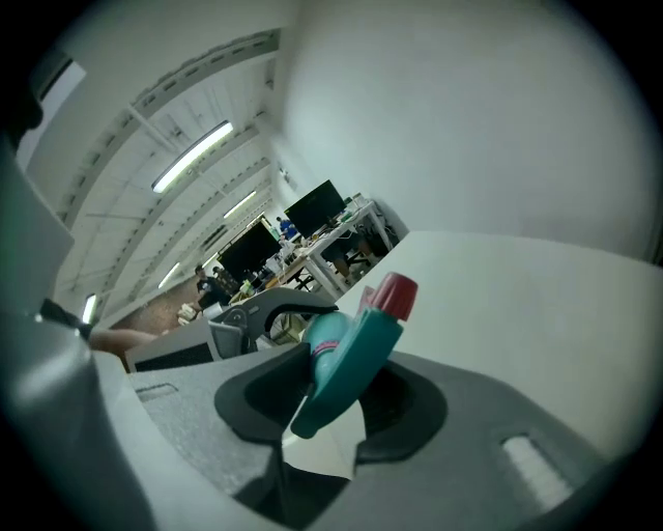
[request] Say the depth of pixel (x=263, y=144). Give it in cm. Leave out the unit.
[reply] 233
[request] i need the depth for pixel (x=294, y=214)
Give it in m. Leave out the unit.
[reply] 1.50
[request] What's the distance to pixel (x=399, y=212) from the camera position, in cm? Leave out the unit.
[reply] 152
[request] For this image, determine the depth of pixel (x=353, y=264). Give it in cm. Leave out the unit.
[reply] 234
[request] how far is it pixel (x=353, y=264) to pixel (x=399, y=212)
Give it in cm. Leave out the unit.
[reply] 105
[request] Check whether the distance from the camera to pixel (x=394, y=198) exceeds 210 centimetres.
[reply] Nope.
